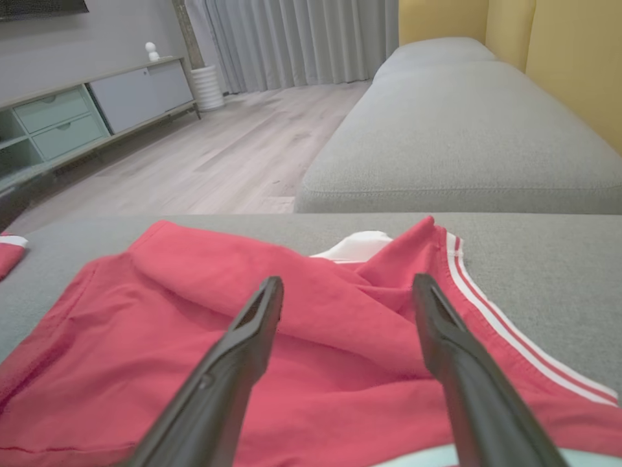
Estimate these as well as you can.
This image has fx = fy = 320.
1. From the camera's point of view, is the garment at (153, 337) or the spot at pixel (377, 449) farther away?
The garment at (153, 337)
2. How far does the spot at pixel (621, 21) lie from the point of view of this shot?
Around 53.9 centimetres
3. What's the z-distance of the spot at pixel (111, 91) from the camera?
Around 217.4 centimetres
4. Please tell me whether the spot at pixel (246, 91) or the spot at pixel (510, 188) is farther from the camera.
The spot at pixel (246, 91)
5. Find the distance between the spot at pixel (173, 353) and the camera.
Around 21.2 centimetres
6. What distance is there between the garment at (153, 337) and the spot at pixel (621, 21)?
Around 89.2 centimetres
